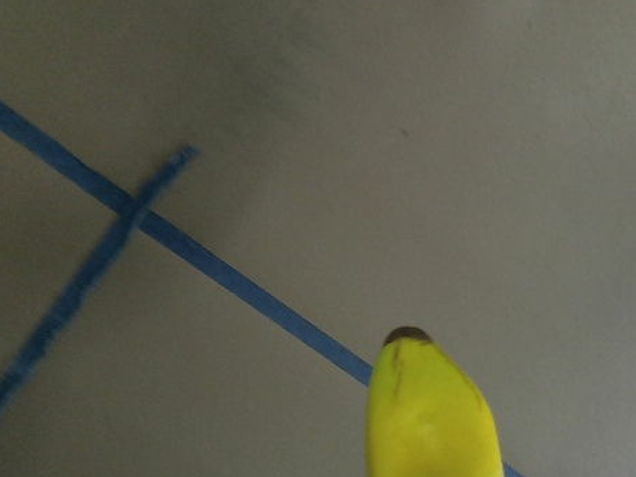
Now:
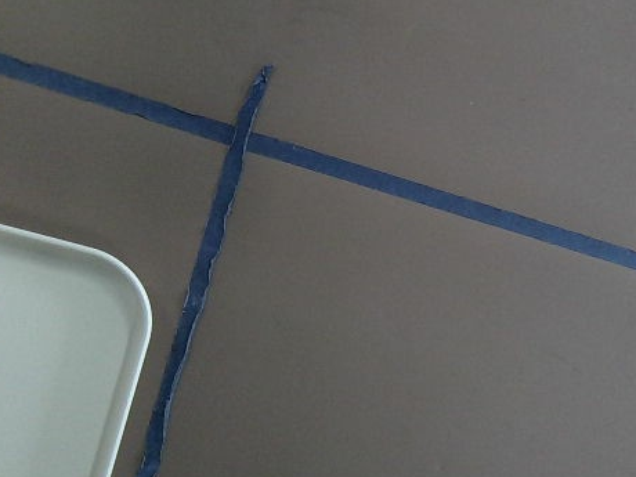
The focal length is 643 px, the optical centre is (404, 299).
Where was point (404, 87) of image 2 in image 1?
[327, 216]
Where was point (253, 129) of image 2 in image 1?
[153, 207]
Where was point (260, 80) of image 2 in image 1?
[178, 160]
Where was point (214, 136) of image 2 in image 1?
[108, 201]
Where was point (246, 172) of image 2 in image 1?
[127, 249]
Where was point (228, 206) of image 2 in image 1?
[94, 279]
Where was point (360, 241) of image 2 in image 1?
[225, 355]
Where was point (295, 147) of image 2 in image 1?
[191, 240]
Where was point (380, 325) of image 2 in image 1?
[216, 446]
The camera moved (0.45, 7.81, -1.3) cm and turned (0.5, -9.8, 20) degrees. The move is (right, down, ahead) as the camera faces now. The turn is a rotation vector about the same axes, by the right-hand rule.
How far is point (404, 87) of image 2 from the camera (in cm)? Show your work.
Match in image 1: (327, 216)
Lens distortion: small
With the camera's turn undone = (327, 216) rotated by (-0.5, 9.8, -20) degrees = (413, 234)
Parallax in y = 234 - 87 = 147 px
Pixels from centre = 234 - 299 = -65 px
Depth = (focal length · move down - pixels from centre · move ahead) / parallax = (643 · 7.81 - (-65) · (-1.3)) / 147 = (5021.83 - 84.5) / 147 = 4937.33 / 147 = 33.6 cm
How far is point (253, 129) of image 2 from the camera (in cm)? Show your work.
Match in image 1: (153, 207)
Lens distortion: small
With the camera's turn undone = (153, 207) rotated by (-0.5, 9.8, -20) degrees = (257, 285)
Parallax in y = 285 - 129 = 156 px
Pixels from centre = 285 - 299 = -14 px
Depth = (focal length · move down - pixels from centre · move ahead) / parallax = (643 · 7.81 - (-14) · (-1.3)) / 156 = (5021.83 - 18.2) / 156 = 5003.63 / 156 = 32.1 cm
